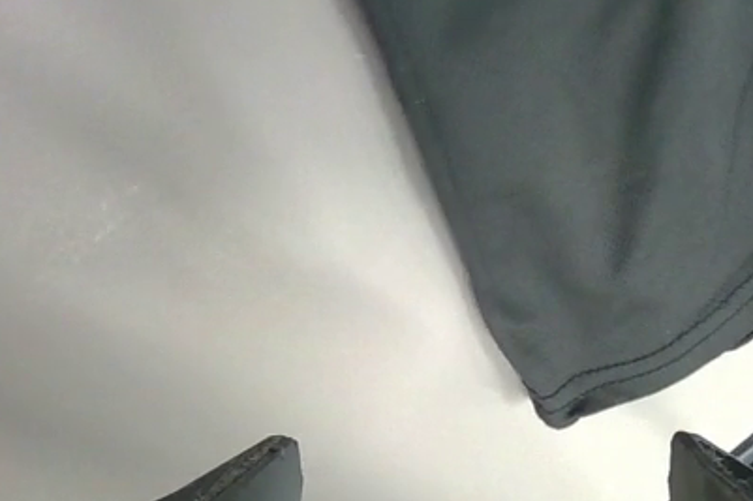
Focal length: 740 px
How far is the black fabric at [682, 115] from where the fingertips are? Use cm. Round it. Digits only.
10
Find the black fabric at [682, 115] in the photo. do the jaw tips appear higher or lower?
lower
